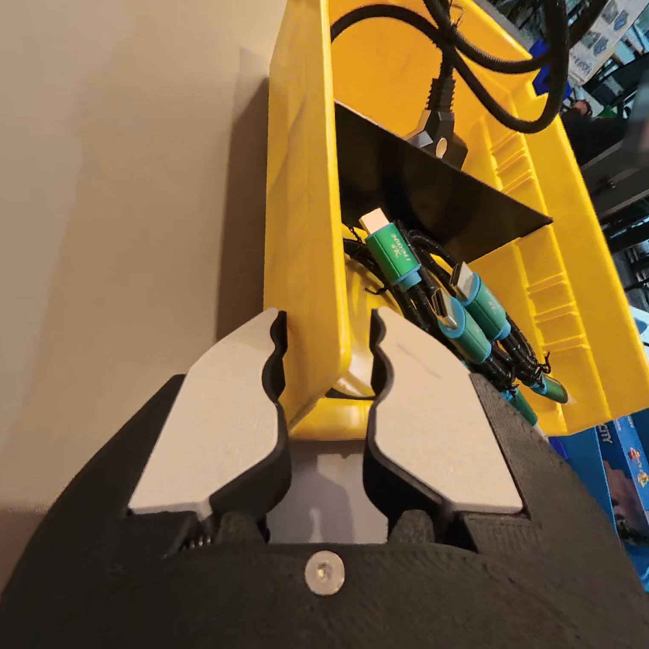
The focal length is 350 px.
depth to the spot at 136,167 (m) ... 0.198
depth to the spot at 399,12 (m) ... 0.239
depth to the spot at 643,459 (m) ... 0.666
